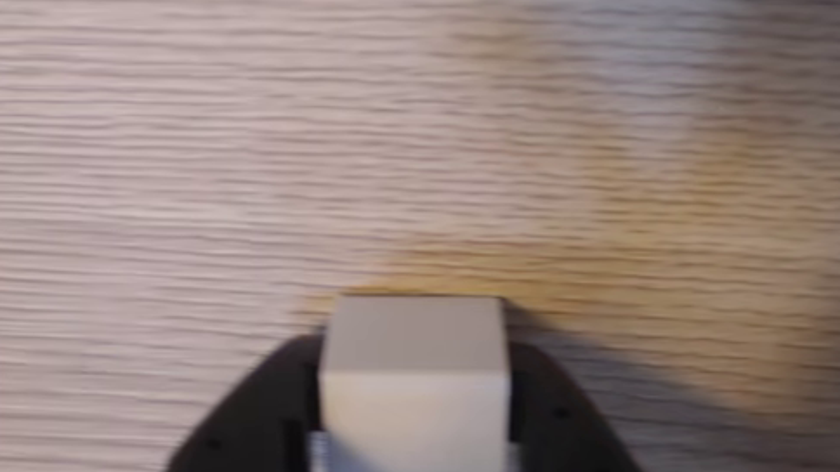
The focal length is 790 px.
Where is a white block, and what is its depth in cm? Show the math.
Pixel: (413, 410)
Edge pixels: (319, 408), (508, 412)
Apparent span = √((508 − 319)² + (412 − 408)²) = 189 px
True span ≈ 2.8 cm
Distance = focal length × true span / apparent span = 790 × 2.8 / 189 = 11.7 cm
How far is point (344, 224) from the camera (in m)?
0.131
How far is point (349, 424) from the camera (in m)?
0.117
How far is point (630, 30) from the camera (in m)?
0.119
